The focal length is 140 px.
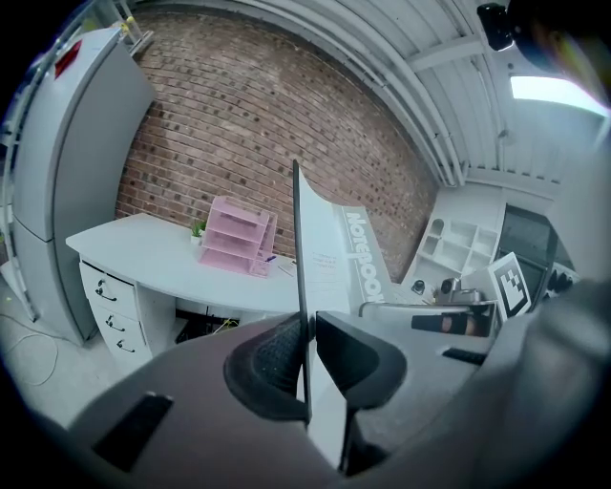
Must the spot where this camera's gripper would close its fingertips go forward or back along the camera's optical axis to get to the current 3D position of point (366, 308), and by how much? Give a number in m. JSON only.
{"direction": "forward", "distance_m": 0.024}

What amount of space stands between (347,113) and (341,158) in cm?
41.2

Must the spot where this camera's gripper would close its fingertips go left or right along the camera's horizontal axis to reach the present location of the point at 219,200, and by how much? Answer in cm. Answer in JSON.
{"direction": "left", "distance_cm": 36.3}

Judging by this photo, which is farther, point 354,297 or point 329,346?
point 354,297

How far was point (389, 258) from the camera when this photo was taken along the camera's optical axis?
1713mm

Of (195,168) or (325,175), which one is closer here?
(195,168)

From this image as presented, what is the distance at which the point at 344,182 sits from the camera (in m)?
1.12

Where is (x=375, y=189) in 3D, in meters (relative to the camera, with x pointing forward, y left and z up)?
(1.277, -0.671, 0.514)

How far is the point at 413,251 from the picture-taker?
1.98 m

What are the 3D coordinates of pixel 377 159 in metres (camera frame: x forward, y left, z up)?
(1.181, -0.676, 0.796)

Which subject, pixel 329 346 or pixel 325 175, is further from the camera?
pixel 325 175

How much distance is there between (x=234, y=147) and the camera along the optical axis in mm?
738

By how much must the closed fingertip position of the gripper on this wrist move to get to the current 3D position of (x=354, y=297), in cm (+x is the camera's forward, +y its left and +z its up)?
(3.3, -4.3, -0.5)

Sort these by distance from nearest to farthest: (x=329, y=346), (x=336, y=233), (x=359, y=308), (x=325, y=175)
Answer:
(x=329, y=346), (x=359, y=308), (x=336, y=233), (x=325, y=175)

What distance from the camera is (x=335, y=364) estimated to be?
8.0 centimetres

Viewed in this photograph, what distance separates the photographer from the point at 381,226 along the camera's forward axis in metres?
1.46

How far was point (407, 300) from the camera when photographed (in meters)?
1.56

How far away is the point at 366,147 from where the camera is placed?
1.10m

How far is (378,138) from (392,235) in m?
1.09

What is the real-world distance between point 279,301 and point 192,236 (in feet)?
1.73

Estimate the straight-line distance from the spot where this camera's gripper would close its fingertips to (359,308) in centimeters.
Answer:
5.8

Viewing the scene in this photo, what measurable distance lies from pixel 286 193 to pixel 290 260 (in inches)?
19.03

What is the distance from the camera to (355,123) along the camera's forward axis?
3.235ft

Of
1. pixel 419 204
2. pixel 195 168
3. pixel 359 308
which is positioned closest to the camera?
pixel 359 308

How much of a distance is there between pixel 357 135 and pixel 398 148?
0.63m

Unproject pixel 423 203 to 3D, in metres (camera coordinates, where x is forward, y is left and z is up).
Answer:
(1.739, -1.714, 0.564)

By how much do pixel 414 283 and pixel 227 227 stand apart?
2.30 metres
